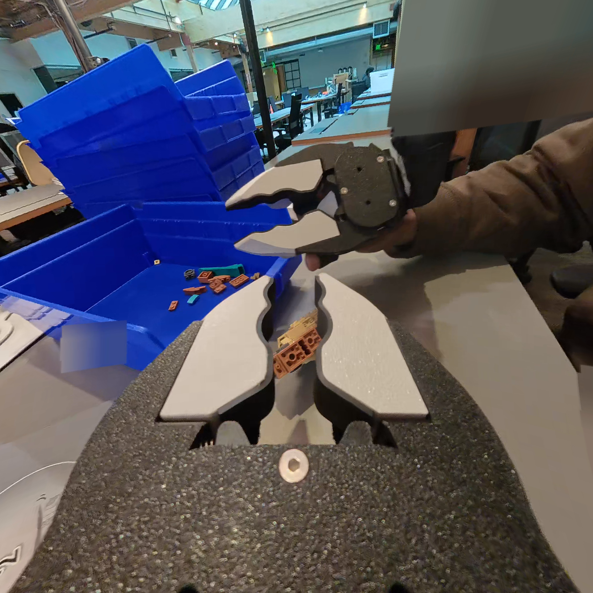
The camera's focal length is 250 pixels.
camera range to the surface at [226, 153] ... 40 cm
the surface at [171, 571] depth from viewpoint ... 4 cm
depth of the surface at [174, 151] ... 34 cm
z offset the surface at [152, 249] from the surface at [292, 484] ... 39 cm
depth of the surface at [584, 267] ... 40 cm
